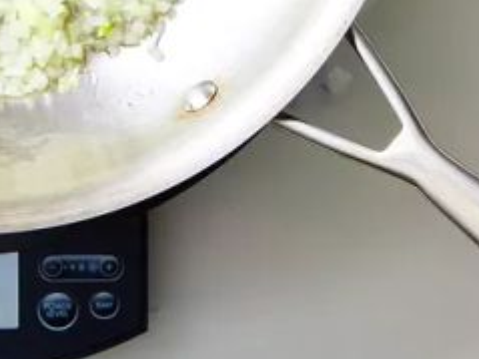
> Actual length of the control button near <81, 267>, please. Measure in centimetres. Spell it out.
three centimetres
